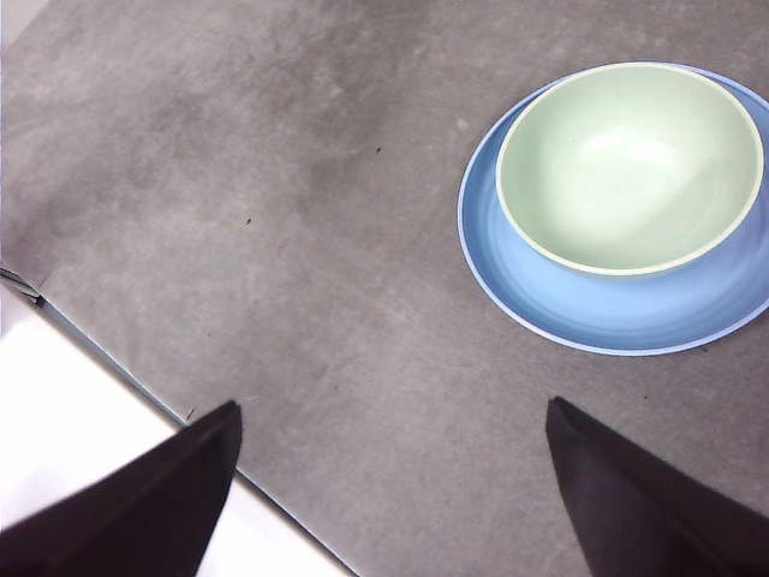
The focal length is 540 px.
<question>Which way to the green bowl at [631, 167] from the tool tip, left or right?</question>
<answer>right</answer>
<question>How far forward of the tool tip is the plate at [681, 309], along the tool axis? (in centimetres)</question>
<answer>18.6</answer>
<question>How much farther forward along the gripper's pointing direction is the green bowl than the fingertips? (in centimetres)</question>
<answer>25.6</answer>
<question>hmm, the plate... left of my hand or right?</question>
<answer>right</answer>
<question>Camera frame question: should the TCP go up or down to point at the green bowl?</question>
<answer>up</answer>
